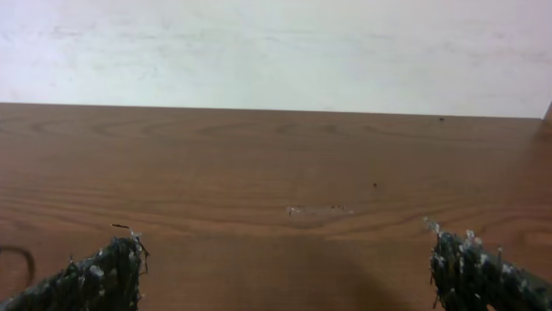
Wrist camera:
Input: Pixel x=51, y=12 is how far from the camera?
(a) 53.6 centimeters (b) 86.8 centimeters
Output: (a) 53.6 centimeters
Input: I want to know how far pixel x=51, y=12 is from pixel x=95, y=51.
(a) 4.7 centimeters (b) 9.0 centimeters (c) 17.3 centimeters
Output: (b) 9.0 centimeters
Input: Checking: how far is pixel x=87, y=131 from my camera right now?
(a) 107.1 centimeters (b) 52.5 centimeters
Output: (b) 52.5 centimeters
